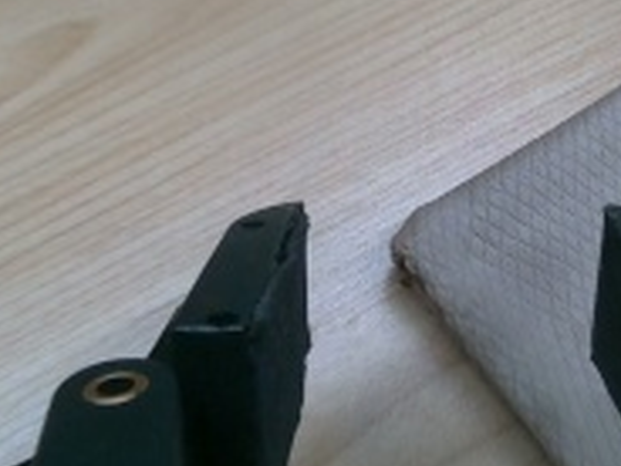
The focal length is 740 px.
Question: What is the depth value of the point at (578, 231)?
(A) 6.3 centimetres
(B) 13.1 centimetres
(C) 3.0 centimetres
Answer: (B)

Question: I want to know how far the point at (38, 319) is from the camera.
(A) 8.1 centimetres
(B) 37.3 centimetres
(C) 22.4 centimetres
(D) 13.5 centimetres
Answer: (D)

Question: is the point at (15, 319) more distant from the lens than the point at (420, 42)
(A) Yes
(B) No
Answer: (B)

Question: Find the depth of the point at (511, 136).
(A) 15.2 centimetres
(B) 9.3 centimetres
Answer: (A)

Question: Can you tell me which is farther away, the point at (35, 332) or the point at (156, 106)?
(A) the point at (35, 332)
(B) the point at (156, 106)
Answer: (B)

